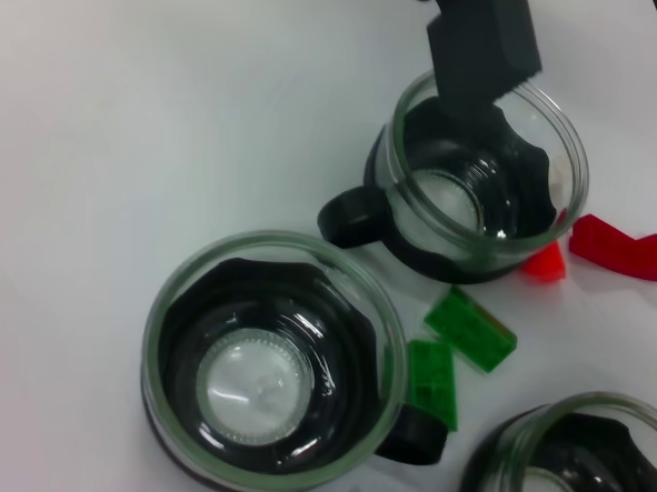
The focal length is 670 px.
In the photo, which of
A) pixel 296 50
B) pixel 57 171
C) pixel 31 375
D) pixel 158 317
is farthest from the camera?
pixel 296 50

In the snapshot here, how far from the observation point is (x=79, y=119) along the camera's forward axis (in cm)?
25.3

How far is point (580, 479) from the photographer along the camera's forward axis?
239mm

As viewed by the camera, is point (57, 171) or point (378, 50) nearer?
point (57, 171)

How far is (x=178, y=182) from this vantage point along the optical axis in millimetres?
253

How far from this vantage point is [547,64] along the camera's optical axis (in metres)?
0.329

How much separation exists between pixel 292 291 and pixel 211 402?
0.046m

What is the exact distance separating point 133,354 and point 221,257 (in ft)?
0.163

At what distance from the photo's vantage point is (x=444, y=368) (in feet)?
0.799

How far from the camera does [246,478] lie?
0.175 meters

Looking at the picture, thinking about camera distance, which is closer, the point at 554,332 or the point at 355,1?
the point at 554,332

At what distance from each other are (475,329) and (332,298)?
6.5 centimetres

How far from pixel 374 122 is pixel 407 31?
0.182 ft

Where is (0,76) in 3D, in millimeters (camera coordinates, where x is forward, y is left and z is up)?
(252, 121, 63)

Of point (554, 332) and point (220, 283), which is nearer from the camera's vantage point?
point (220, 283)

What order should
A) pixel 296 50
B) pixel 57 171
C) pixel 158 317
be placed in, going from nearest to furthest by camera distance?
pixel 158 317, pixel 57 171, pixel 296 50

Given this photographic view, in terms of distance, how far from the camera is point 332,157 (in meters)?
0.276

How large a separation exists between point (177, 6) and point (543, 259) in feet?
0.605

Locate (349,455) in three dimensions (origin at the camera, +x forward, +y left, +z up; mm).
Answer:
(183, -6, -57)

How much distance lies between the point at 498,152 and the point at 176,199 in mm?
129

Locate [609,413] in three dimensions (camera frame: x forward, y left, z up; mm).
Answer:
(221, -92, -55)

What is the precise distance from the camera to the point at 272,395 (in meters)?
0.231

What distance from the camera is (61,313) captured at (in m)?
0.224
